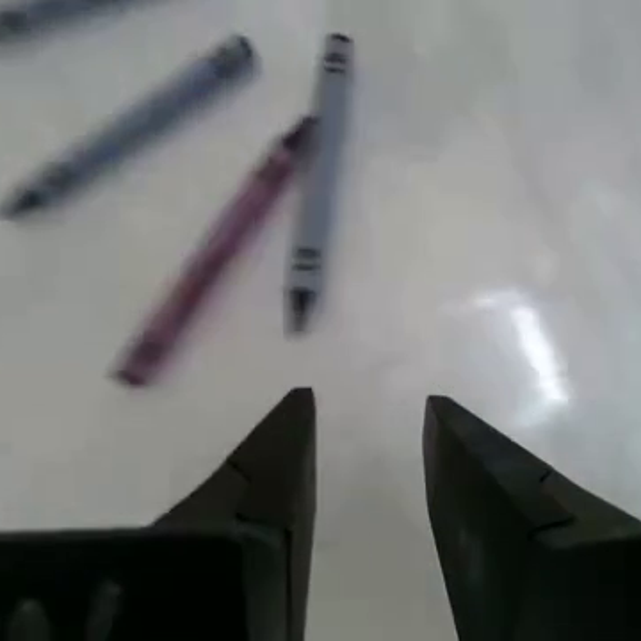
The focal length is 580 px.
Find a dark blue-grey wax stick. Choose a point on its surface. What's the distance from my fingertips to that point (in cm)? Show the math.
Where the fingertips would meet: at (373, 421), depth ~ 10.9 cm
Dark blue-grey wax stick: at (210, 73), depth ~ 18.1 cm
Forward = object depth - fingertip depth = 18.1 - 10.9 = 7.2 cm
Right of the fingertips ~ -4.4 cm
Down from the fingertips ~ -9.7 cm
Total distance = sqrt(forward**2 + right**2 + down**2) = sqrt(7.2**2 + (-4.4)**2 + (-9.7)**2) = 12.9 cm
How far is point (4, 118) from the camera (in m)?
0.191
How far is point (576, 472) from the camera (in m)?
0.138
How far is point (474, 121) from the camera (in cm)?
16.7
